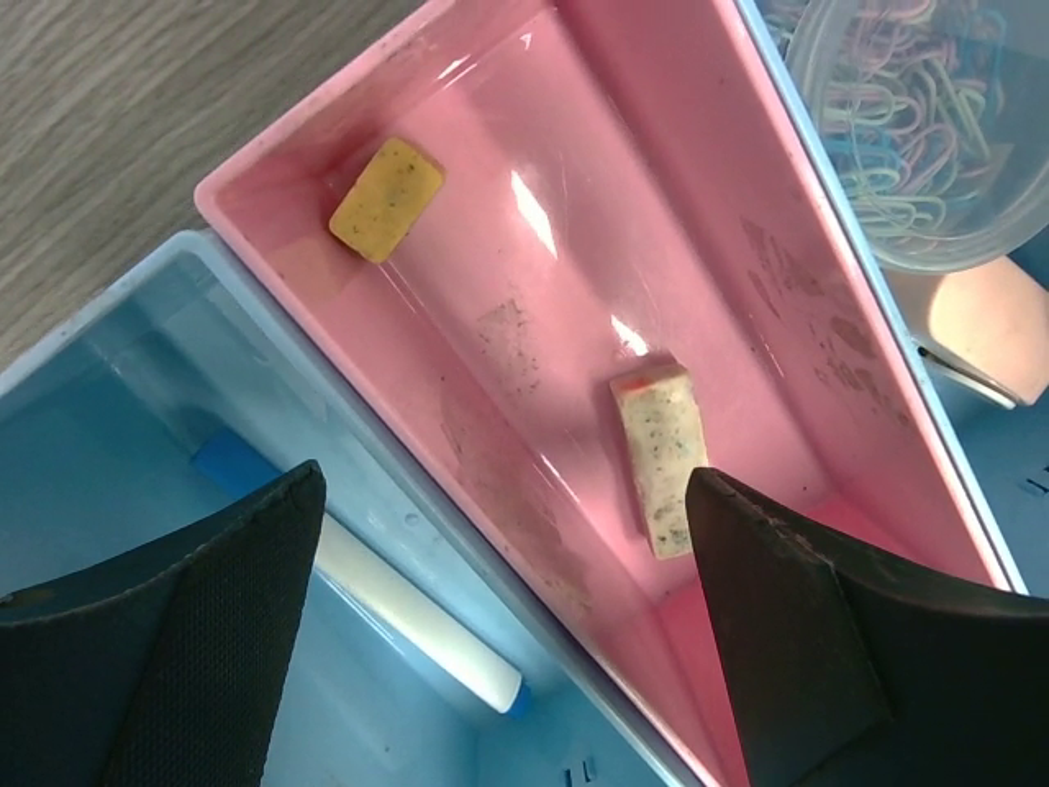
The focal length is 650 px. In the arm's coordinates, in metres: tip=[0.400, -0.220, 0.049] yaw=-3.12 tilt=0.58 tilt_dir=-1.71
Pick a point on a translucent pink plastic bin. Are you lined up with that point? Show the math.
Translucent pink plastic bin: at (631, 213)
Going straight down, the gripper lands at: (511, 475)
Gap right in the image ~ 0.033 m
Gap up in the image ~ 0.057 m
Image right, in the arm's axes = (cos(yaw), sin(yaw)) = (cos(-3.12), sin(-3.12)) = (-1.000, -0.022)
Image up, in the arm's axes = (-sin(yaw), cos(yaw)) = (0.022, -1.000)
Move = gap right * image right + gap up * image up = 0.033 * (-1.000, -0.022) + 0.057 * (0.022, -1.000) = (-0.032, -0.058) m
New position = tip + move = (0.400, -0.220) + (-0.032, -0.058) = (0.368, -0.278) m
Distance to move = sqrt((-0.032)**2 + (-0.058)**2) = 0.066 m
Lined up (within 0.02 m)? 0.066 >= 0.02, so no
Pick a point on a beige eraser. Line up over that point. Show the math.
Beige eraser: at (399, 181)
Going straight down, the gripper lands at: (511, 475)
Gap right in the image ~ -0.024 m
Gap up in the image ~ 0.065 m
Image right, in the arm's axes = (cos(yaw), sin(yaw)) = (cos(-3.12), sin(-3.12)) = (-1.000, -0.022)
Image up, in the arm's axes = (-sin(yaw), cos(yaw)) = (0.022, -1.000)
Move = gap right * image right + gap up * image up = -0.024 * (-1.000, -0.022) + 0.065 * (0.022, -1.000) = (0.025, -0.064) m
New position = tip + move = (0.400, -0.220) + (0.025, -0.064) = (0.425, -0.284) m
Distance to move = sqrt(0.025**2 + (-0.064)**2) = 0.069 m
Lined up before moving (within 0.02 m)? 0.069 >= 0.02, so no
